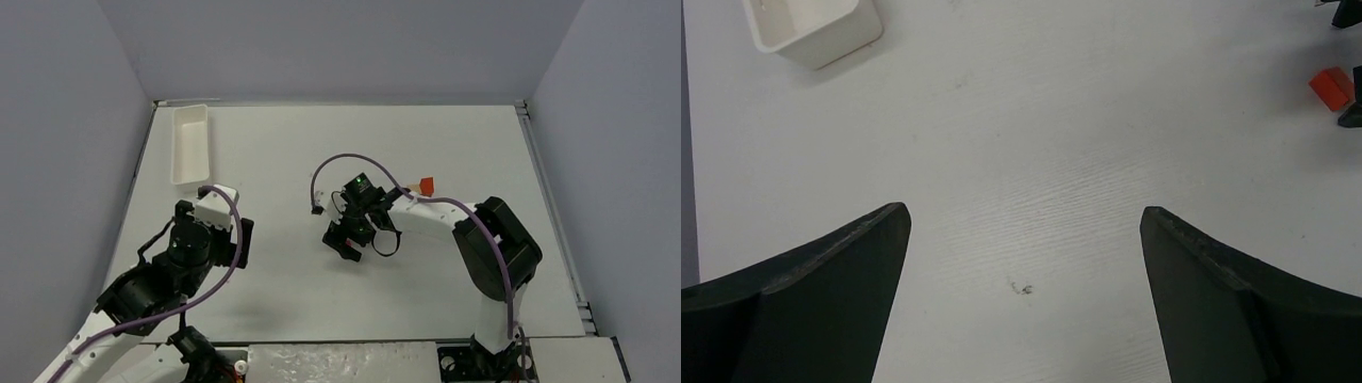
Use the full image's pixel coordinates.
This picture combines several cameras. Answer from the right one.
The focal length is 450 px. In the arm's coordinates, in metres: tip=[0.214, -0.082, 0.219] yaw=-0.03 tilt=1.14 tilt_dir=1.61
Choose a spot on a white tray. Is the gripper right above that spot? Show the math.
White tray: at (834, 23)
Going straight down, the gripper lands at: (1071, 251)
Offset right in the picture: about -0.189 m
Offset up in the picture: about 0.180 m
Picture right, in the arm's axes = (cos(yaw), sin(yaw)) = (cos(-0.03), sin(-0.03)) = (1.000, -0.030)
Picture up, in the arm's axes = (-sin(yaw), cos(yaw)) = (0.030, 1.000)
Move = offset right * picture right + offset up * picture up = -0.189 * (1.000, -0.030) + 0.180 * (0.030, 1.000) = (-0.184, 0.186) m
Goal = tip + move = (0.214, -0.082) + (-0.184, 0.186) = (0.030, 0.104) m
Distance to move = sqrt((-0.184)^2 + 0.186^2) = 0.262 m
Lined up (within 0.02 m)? 0.262 >= 0.02, so no
